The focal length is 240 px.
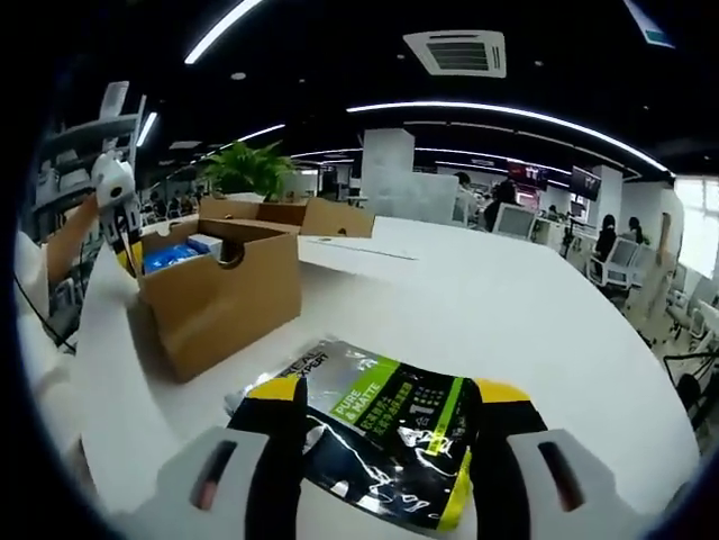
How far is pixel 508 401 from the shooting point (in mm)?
77

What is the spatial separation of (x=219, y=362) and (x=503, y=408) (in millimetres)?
205

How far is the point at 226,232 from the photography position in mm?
280

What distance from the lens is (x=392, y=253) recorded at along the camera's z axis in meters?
0.504

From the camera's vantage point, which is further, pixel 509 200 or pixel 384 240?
pixel 509 200

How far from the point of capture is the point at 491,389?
88 millimetres

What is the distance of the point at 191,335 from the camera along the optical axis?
130mm

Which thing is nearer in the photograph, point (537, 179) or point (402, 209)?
point (402, 209)

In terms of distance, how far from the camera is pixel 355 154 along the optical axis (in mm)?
5124

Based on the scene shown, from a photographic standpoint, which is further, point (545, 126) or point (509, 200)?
point (545, 126)

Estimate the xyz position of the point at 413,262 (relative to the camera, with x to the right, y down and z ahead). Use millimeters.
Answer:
(68, -24, 456)

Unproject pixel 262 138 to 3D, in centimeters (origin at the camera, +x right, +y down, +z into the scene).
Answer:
(-269.3, -314.4, 431.8)

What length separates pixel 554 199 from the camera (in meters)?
4.060

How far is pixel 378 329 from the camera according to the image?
236 millimetres

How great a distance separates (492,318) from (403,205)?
3.273ft

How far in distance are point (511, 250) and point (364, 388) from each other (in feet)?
2.229

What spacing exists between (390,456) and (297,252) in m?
0.192
